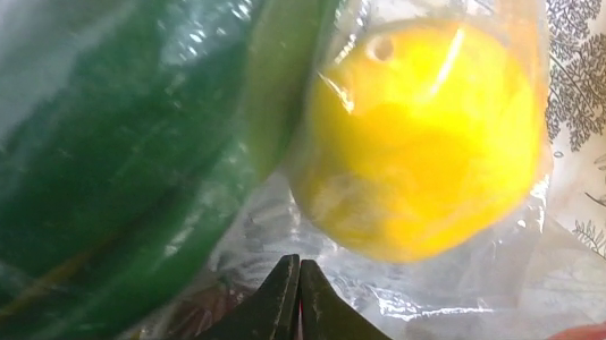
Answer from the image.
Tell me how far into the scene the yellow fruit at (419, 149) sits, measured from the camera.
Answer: 124 mm or so.
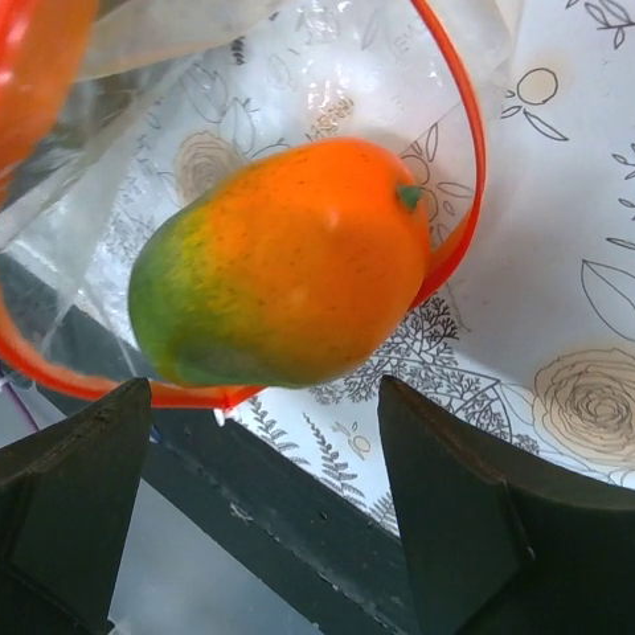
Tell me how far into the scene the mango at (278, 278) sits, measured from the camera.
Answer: 122 mm or so.
